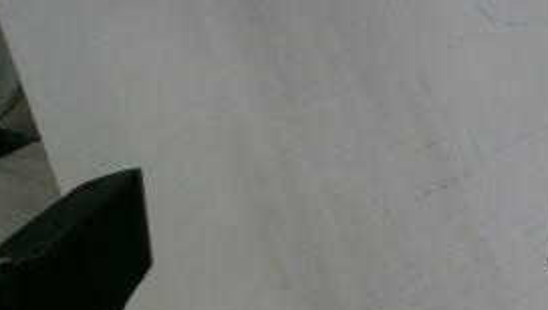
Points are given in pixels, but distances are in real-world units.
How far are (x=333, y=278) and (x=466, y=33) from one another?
19.0 centimetres

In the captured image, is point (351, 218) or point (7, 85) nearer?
point (351, 218)

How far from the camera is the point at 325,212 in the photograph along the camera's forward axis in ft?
0.876

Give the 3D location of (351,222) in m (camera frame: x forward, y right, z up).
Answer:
(0.266, 0.048, -0.041)

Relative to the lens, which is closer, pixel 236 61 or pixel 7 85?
pixel 236 61

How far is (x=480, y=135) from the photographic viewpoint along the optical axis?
279 millimetres

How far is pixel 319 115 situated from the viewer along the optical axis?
0.280m

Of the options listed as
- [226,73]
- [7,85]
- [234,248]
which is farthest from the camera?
[7,85]

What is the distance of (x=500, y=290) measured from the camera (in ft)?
0.848

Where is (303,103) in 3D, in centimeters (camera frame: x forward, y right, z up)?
(28.1, 1.9, 3.3)

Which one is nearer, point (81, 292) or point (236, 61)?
point (81, 292)

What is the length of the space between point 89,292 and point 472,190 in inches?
9.91

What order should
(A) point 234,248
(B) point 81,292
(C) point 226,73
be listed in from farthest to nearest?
(C) point 226,73, (A) point 234,248, (B) point 81,292

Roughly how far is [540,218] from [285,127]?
17.5 cm

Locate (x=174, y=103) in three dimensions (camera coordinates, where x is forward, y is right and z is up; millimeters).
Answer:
(280, -62, 32)

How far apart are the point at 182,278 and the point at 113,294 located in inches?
7.22

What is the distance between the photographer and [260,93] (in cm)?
28.2

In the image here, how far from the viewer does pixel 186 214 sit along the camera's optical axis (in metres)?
0.266

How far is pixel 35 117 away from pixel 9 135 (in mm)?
286

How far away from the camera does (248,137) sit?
0.905 feet

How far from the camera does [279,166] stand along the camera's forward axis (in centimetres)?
27.2

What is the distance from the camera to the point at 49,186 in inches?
16.60

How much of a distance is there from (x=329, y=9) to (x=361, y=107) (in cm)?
7.2
